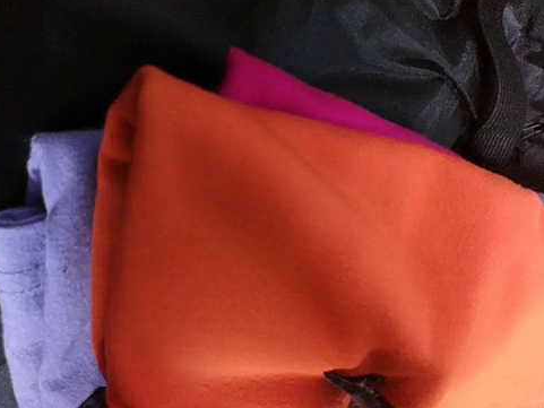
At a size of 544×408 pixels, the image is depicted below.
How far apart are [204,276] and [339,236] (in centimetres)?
2.9

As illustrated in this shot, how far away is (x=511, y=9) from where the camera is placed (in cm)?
12.9

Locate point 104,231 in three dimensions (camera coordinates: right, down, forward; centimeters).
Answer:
(-3.4, 0.5, 7.3)

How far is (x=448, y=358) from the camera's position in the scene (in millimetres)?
93

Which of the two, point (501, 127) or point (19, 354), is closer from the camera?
point (19, 354)

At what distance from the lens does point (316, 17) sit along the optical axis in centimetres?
12.2

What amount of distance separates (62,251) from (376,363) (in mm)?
76

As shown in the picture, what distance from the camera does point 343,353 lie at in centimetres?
8.3

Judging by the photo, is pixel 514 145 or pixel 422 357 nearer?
pixel 422 357

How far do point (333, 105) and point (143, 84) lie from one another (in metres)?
0.05

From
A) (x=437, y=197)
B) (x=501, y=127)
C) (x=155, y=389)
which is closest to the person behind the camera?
(x=155, y=389)

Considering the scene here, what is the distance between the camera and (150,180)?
7.1cm

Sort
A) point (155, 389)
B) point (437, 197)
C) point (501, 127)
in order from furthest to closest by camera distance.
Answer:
point (501, 127) → point (437, 197) → point (155, 389)

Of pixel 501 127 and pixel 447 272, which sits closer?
pixel 447 272

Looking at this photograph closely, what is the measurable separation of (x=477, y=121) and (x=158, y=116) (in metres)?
0.13

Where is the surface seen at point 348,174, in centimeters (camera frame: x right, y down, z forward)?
(1.7, -0.6, 8.5)

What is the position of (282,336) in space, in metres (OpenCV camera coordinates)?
(0.002, 0.028, 0.079)

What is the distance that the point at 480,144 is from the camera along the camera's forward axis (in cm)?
14.5

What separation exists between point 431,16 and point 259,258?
12.4 centimetres

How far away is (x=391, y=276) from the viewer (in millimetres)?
85

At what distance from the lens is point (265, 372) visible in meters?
0.08

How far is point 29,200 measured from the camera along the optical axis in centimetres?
7.7

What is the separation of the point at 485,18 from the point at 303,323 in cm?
13.6
